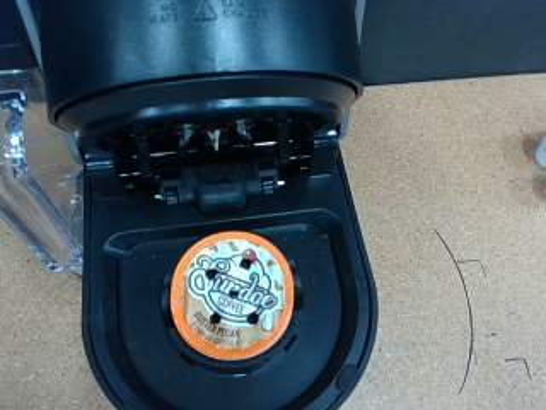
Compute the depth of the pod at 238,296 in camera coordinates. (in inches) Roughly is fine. 8
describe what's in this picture An open black single-serve coffee maker with an orange-rimmed coffee pod in it sits on a tan speckled surface.
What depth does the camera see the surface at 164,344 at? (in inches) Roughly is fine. 8
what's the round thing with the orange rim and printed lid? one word Pod
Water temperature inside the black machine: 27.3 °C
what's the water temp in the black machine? The water in the black machine is at 27.3 °C.
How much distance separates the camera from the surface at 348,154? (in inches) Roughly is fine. 23
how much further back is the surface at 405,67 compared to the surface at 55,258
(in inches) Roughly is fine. 11
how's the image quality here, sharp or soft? A bit soft and grainy
